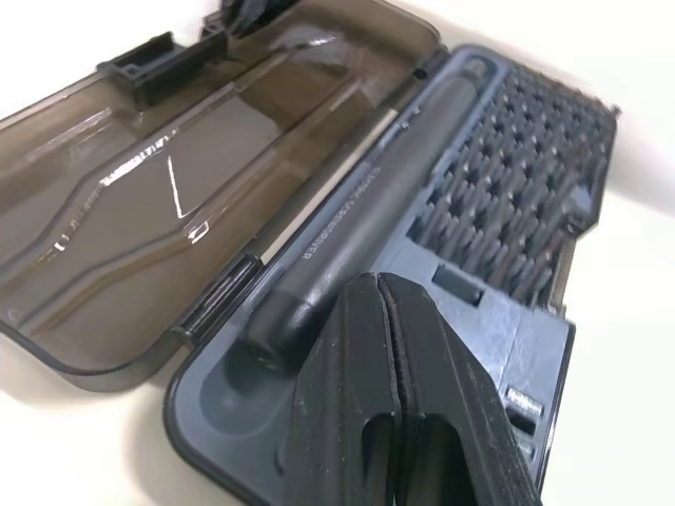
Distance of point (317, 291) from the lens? Close to 10.0cm.
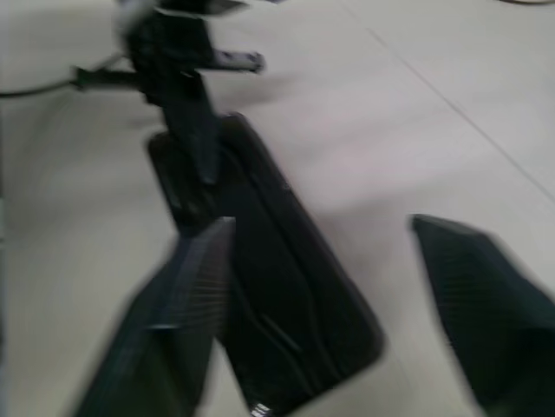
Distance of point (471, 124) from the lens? Close to 31.7cm.
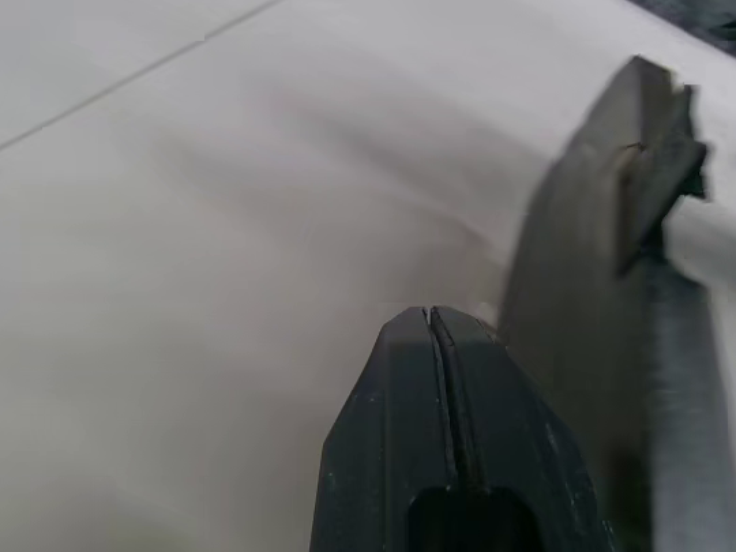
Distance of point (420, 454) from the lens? Close to 6.0cm.
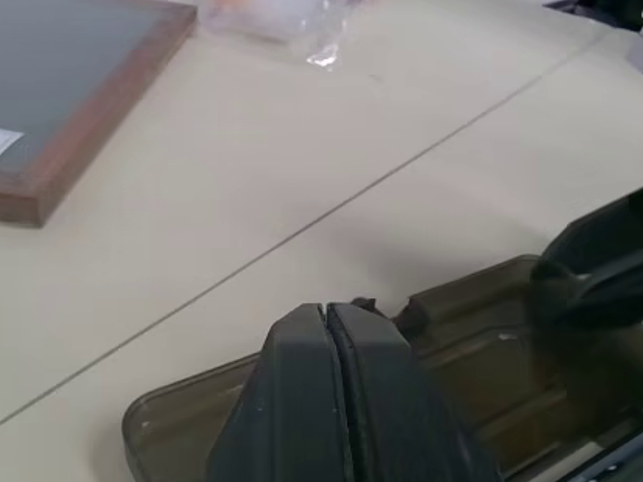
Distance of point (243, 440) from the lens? Close to 6.6cm.
